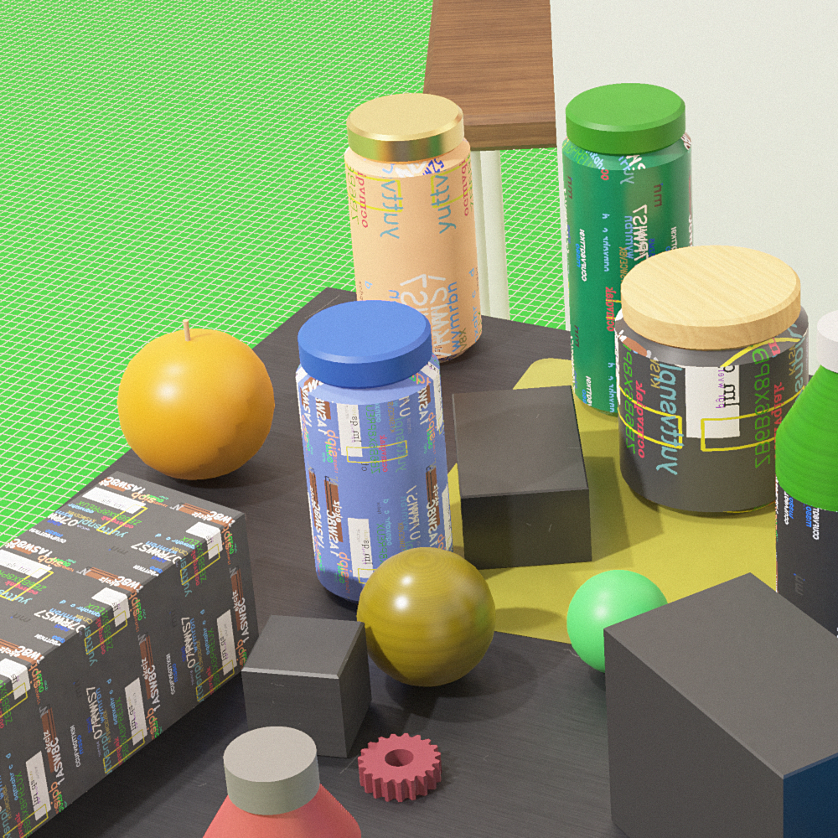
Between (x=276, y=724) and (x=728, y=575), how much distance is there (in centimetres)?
22.0

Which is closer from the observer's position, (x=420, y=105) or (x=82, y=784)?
(x=82, y=784)

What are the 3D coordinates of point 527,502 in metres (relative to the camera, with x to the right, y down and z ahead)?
(0.047, 0.036, 1.143)

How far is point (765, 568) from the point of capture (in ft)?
3.756

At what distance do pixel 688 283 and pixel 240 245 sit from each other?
176.9cm

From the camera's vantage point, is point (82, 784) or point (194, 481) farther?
point (194, 481)

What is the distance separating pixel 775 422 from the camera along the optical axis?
3.818 feet

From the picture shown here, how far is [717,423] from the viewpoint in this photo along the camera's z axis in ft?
3.790

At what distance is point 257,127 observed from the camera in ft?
10.487

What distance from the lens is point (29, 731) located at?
1000mm

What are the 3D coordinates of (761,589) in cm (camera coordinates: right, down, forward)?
(12.6, 6.3, 97.0)

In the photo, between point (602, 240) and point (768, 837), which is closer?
point (768, 837)

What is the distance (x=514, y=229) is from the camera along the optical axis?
2.892 metres

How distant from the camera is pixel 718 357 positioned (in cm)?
114.3

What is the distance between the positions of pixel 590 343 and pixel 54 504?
126.1 cm

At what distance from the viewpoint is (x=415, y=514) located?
3.660 feet

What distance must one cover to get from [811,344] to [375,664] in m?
0.625
